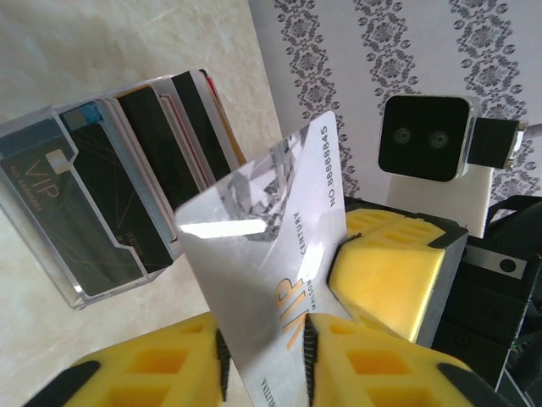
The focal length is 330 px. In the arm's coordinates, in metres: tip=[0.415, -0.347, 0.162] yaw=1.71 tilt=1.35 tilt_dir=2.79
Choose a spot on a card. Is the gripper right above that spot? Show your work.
Card: at (271, 237)
Going straight down, the gripper lands at: (268, 328)
Gap right in the picture: about -0.025 m
Gap up in the picture: about 0.014 m
Picture right, in the arm's axes = (cos(yaw), sin(yaw)) = (cos(1.71), sin(1.71)) = (-0.139, 0.990)
Picture up, in the arm's axes = (-sin(yaw), cos(yaw)) = (-0.990, -0.139)
Move = gap right * picture right + gap up * picture up = -0.025 * (-0.139, 0.990) + 0.014 * (-0.990, -0.139) = (-0.010, -0.027) m
New position = tip + move = (0.415, -0.347) + (-0.010, -0.027) = (0.405, -0.374) m
Length of the move = sqrt((-0.010)^2 + (-0.027)^2) = 0.029 m
Lined up (within 0.02 m)? 0.029 >= 0.02, so no
